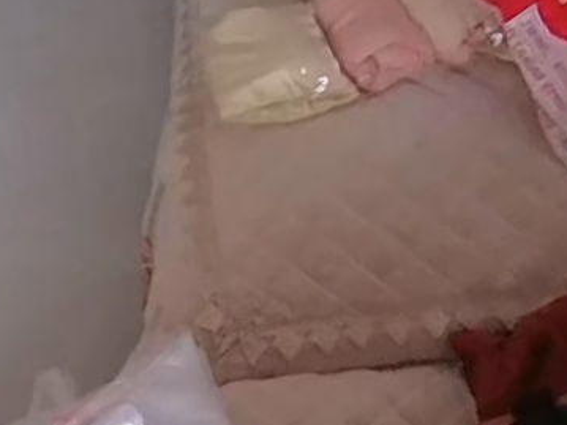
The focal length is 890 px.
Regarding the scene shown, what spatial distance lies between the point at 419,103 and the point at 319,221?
0.407ft

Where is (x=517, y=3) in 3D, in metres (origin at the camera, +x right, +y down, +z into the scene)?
(0.160, -0.143, 0.612)

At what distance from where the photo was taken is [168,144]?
75.2 cm

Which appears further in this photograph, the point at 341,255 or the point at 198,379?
the point at 341,255

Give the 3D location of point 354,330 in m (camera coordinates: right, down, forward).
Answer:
(0.052, 0.087, 0.654)

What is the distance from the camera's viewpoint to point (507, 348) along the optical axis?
591 millimetres

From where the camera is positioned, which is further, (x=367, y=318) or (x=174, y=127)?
(x=174, y=127)

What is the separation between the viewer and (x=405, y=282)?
0.66m

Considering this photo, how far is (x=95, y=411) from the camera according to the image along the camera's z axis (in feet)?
1.48

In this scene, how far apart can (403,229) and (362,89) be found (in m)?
0.12

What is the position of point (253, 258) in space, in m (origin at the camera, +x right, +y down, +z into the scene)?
(-0.023, 0.034, 0.668)

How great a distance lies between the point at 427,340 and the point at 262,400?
12.7 centimetres

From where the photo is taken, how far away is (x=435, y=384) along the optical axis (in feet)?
2.06

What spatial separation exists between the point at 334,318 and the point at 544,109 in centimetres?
22.2

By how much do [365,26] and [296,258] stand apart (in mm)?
203

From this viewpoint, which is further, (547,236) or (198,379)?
(547,236)

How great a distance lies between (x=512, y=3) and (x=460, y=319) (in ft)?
0.75

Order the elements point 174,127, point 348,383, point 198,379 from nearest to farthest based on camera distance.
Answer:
point 198,379
point 348,383
point 174,127

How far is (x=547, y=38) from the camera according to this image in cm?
63.3

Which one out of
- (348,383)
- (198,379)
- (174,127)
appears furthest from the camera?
(174,127)

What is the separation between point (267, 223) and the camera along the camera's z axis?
676 millimetres

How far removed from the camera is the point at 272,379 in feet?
2.12

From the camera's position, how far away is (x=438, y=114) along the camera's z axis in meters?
0.70
